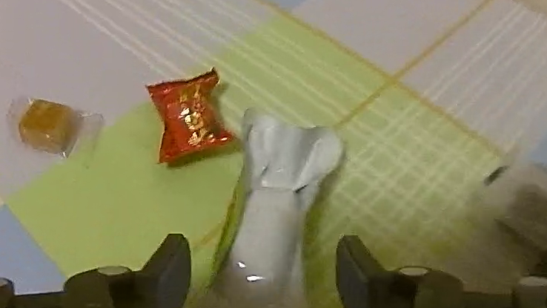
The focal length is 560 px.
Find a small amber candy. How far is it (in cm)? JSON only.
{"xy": [47, 126], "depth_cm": 23.1}
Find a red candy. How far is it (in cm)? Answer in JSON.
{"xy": [187, 113], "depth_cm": 23.4}
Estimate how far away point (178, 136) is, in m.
0.23
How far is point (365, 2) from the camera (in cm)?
30.9
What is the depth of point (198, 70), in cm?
27.0
